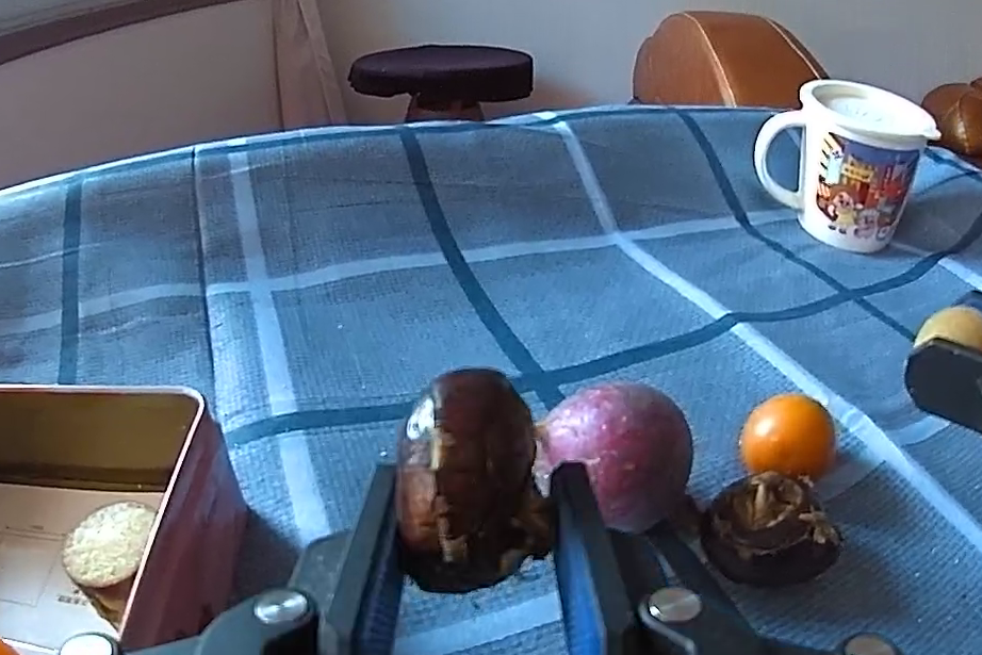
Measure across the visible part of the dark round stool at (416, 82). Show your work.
Real size ≈ 57.6 cm
Endpoints: (349, 82), (532, 82)
Size in the image = 532 - 349 = 183 px
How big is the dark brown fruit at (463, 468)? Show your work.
Real size ≈ 3.5 cm
Endpoints: (445, 374), (486, 585)
Size in the image = sqrt((486 - 445)^2 + (585 - 374)^2) = 215 px
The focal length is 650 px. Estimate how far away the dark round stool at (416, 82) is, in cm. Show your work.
Distance from the camera = focal length * real size / size in the image = 650 * 57.6 / 183 = 204.6 cm
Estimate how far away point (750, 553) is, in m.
0.167
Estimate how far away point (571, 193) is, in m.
0.394
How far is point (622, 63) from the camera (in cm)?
231.3
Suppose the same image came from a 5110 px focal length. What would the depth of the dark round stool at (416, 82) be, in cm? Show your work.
Distance from the camera = focal length * real size / size in the image = 5110 * 57.6 / 183 = 1608.4 cm
